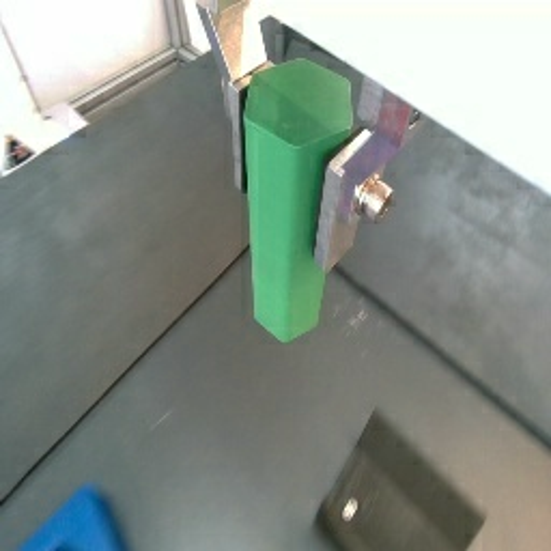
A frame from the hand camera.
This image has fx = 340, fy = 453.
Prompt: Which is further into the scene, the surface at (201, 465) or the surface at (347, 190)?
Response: surface at (201, 465)

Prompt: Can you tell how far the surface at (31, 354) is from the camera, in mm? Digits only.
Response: 362

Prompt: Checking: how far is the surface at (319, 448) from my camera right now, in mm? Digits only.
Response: 377

